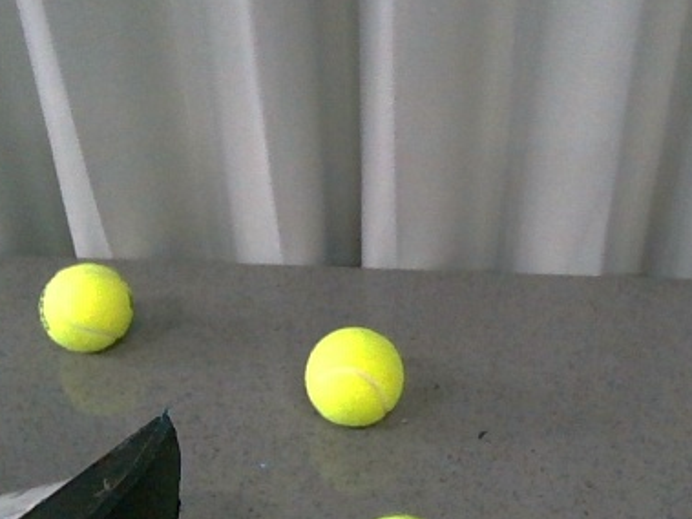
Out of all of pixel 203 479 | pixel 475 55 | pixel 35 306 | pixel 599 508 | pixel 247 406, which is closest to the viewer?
pixel 599 508

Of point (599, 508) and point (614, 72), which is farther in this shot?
point (614, 72)

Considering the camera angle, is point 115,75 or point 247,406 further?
point 115,75

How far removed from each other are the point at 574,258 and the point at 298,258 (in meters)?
0.269

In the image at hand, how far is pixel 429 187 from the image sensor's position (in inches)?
26.41

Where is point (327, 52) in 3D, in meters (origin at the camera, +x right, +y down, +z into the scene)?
(-0.015, -0.180, 0.640)

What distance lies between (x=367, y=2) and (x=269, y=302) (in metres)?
0.269

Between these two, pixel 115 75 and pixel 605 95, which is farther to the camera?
pixel 115 75

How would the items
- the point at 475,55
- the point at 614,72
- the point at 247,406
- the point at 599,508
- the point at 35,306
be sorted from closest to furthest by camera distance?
1. the point at 599,508
2. the point at 247,406
3. the point at 614,72
4. the point at 475,55
5. the point at 35,306

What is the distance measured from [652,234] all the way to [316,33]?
0.382 m

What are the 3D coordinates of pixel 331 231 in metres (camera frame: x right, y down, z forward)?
(-0.013, -0.028, 0.732)

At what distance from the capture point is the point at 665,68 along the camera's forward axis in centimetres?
61.4

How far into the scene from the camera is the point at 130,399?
1.789 feet

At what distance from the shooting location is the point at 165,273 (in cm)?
71.4

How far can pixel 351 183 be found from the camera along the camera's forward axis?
0.711 m

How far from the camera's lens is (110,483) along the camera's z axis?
85mm

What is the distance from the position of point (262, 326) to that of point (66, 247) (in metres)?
0.270

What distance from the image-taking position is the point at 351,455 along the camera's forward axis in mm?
485

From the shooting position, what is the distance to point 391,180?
0.652 meters

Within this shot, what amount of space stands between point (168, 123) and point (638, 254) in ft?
1.568

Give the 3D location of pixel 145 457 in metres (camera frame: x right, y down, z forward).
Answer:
(-0.024, 0.024, 0.090)

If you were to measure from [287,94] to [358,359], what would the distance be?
0.264 meters

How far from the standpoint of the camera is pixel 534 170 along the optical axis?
663mm
